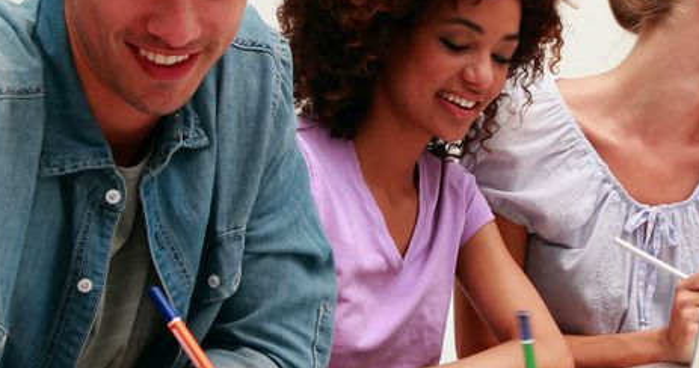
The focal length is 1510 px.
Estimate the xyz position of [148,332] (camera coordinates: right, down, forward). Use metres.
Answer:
(-0.21, 0.15, 1.58)

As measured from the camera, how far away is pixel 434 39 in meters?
2.02

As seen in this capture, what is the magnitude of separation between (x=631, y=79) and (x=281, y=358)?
1131 mm

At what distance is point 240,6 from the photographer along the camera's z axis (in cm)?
146

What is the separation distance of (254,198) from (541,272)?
2.85 feet

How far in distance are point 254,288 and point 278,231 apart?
0.07m

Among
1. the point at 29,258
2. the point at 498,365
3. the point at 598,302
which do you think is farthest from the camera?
the point at 598,302

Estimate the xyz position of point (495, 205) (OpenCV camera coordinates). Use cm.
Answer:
(23, 3, 233)

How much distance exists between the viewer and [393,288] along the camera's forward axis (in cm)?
204

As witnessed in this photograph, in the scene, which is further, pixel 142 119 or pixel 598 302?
pixel 598 302

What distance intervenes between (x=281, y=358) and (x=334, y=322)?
27 cm

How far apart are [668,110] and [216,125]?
1.10 m

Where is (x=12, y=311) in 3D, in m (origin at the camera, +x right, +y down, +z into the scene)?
(-0.31, 0.12, 1.43)

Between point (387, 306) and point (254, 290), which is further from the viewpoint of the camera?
point (387, 306)

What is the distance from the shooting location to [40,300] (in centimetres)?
144

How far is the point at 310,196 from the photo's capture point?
167 cm

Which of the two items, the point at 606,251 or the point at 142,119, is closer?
the point at 142,119

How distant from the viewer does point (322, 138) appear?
2.07 m

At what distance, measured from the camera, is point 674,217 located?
2.34 metres

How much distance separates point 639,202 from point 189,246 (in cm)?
103

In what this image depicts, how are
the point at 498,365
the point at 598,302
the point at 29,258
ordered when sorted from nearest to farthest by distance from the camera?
the point at 29,258
the point at 498,365
the point at 598,302

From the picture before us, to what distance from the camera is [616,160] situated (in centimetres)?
240

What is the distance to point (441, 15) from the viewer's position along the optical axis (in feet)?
6.62
